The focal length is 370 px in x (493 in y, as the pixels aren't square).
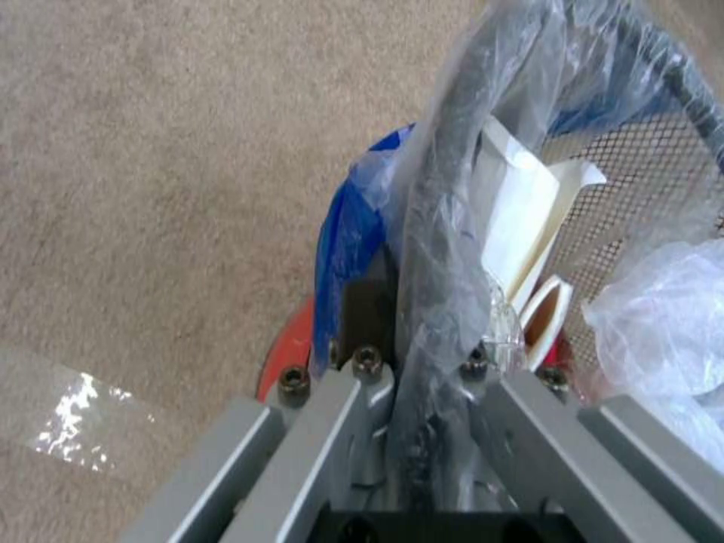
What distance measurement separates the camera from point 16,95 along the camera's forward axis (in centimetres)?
27.5

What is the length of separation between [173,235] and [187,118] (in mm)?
83

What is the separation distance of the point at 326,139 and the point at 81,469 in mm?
288

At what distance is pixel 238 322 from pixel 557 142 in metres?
0.25

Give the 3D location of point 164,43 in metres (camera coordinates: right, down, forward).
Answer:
(-0.177, -0.151, 0.330)

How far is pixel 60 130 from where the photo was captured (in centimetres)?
28.2

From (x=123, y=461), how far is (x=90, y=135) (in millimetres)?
190

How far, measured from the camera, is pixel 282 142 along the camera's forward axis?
36.0 cm

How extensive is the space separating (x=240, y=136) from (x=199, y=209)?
6.6 cm

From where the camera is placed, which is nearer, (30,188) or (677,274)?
(677,274)

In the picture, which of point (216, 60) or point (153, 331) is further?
point (216, 60)

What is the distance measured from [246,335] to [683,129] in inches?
11.53

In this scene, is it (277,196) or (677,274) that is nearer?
(677,274)

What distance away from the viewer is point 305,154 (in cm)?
36.9

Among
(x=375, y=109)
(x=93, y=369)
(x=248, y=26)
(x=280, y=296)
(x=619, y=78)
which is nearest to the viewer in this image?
(x=619, y=78)

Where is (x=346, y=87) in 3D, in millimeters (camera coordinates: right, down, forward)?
(-17, -149, 407)

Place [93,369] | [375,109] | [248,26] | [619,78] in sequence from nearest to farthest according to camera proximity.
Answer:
[619,78]
[93,369]
[248,26]
[375,109]

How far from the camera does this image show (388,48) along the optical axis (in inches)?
17.45

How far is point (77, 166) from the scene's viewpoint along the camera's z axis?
28.2cm

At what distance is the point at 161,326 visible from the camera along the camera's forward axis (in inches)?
11.25

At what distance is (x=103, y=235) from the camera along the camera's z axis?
11.08 inches

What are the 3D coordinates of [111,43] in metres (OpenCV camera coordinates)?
(-0.212, -0.142, 0.311)

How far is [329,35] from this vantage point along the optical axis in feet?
1.35
